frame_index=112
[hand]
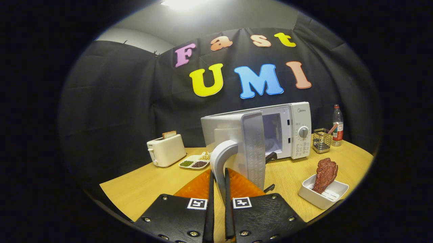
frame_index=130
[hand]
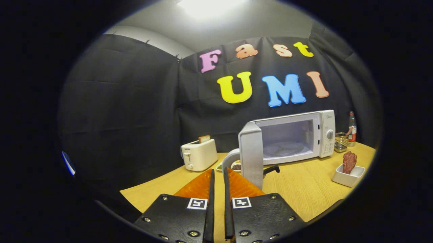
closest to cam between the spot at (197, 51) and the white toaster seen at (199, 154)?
the white toaster seen at (199, 154)

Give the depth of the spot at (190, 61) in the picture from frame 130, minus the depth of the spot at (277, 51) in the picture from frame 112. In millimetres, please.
424 mm

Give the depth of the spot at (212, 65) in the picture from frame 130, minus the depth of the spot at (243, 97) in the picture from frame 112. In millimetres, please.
218 mm

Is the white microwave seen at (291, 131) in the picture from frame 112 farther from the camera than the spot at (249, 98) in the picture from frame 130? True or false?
false

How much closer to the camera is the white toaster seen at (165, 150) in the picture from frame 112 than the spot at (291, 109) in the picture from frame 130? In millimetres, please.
214 mm

